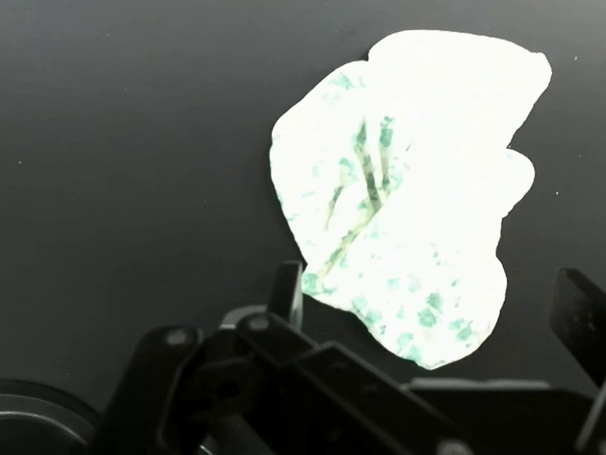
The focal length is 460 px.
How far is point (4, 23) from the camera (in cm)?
24.8
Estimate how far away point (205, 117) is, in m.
0.281
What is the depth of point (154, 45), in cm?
26.4
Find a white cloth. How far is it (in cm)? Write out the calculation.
Location: (404, 189)
Edge pixels: (361, 321), (433, 30)
Apparent size = √((433 - 361)² + (321 - 30)²) = 300 px
True size ≈ 18.7 cm
Distance from the camera = focal length × true size / apparent size = 460 × 18.7 / 300 = 28.7 cm
